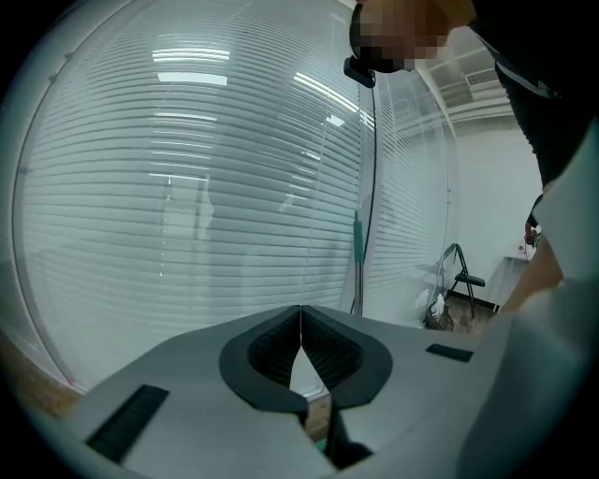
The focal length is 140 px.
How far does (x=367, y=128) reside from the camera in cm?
32.3

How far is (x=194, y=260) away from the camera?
199mm

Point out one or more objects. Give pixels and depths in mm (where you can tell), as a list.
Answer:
- folding chair [463,280]
- broom handle [356,234]: 344 mm

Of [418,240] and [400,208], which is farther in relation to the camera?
[418,240]

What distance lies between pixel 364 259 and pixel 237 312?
1.098 ft

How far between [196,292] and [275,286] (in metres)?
0.146

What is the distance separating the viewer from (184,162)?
17.1 cm

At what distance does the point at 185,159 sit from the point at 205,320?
0.282 meters

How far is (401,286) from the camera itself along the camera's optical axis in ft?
1.708

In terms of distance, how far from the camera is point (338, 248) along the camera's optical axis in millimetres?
325

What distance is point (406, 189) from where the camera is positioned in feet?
1.436

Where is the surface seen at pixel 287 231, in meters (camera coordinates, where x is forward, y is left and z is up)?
(0.265, 0.021, 0.014)

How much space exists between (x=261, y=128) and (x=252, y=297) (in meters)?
0.314

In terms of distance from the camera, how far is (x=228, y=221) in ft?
0.712

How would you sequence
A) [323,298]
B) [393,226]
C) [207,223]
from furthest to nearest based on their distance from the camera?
[393,226] → [323,298] → [207,223]

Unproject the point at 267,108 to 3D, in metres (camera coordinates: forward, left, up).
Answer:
(0.210, 0.061, 0.249)

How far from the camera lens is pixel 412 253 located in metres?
0.517

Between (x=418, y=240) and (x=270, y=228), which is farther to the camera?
(x=418, y=240)
